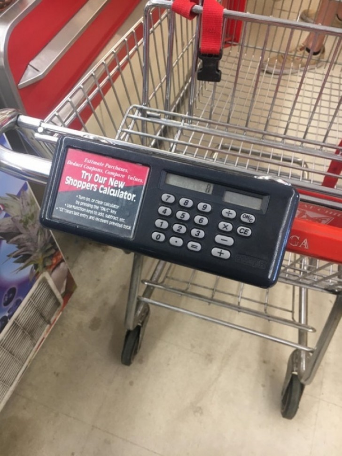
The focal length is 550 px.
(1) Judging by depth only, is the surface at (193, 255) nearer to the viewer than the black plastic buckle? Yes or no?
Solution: yes
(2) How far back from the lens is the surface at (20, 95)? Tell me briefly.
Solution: The camera depth at the surface at (20, 95) is 36.4 inches.
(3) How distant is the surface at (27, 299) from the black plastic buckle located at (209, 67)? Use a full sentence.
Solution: The actual distance between the black plastic buckle located at (209, 67) and the surface at (27, 299) is close to 25.3 inches.
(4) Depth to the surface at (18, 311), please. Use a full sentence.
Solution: From where the picture was taken, the surface at (18, 311) is about 44.7 inches away.
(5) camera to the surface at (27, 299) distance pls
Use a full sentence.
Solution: From the lens, the surface at (27, 299) is about 45.8 inches away.
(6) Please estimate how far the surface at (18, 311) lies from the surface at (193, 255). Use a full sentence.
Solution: The vector from the surface at (18, 311) to the surface at (193, 255) has a length of 25.0 inches.
